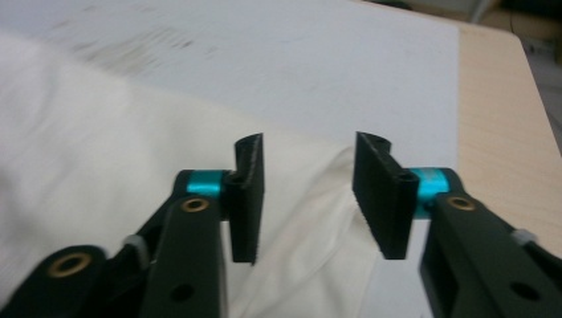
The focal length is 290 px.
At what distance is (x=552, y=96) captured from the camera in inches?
63.03

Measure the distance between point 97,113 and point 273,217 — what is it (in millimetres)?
186

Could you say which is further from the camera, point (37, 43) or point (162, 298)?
point (37, 43)

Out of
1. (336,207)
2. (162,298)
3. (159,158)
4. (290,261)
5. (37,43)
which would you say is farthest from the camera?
(37,43)

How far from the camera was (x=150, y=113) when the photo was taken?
254 millimetres

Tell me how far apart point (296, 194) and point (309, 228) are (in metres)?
0.028

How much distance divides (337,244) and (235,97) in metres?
0.167

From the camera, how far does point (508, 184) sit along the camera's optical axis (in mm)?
246

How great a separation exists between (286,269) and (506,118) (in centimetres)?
30.5

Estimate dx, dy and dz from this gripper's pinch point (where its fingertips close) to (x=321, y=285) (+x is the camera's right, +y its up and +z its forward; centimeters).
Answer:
(1.4, -6.4, 4.7)

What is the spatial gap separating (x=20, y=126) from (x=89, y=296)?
26.5cm

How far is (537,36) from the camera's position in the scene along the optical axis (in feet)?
6.468

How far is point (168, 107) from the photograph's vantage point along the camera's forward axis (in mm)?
260

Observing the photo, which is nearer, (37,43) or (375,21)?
(37,43)

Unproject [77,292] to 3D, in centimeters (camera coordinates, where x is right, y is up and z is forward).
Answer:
(-3.4, -2.3, 4.8)

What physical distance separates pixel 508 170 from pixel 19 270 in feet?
1.220

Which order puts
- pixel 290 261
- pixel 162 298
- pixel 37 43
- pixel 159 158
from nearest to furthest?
pixel 162 298
pixel 290 261
pixel 159 158
pixel 37 43

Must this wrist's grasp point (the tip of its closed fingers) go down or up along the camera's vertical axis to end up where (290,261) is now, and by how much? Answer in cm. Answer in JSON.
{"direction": "down", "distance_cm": 5.4}

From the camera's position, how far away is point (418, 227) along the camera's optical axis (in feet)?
0.620

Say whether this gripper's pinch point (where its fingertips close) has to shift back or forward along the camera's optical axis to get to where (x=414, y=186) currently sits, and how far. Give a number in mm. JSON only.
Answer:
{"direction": "back", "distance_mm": 37}

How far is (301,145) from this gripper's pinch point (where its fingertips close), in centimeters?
12.3

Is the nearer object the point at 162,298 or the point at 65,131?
the point at 162,298

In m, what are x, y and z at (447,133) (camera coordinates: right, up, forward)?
(0.146, 0.022, 0.252)

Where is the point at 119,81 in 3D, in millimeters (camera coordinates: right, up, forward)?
(-160, 77, 285)

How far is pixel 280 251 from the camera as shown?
17.2 centimetres

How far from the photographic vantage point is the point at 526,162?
26.7cm

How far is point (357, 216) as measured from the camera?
0.190 metres
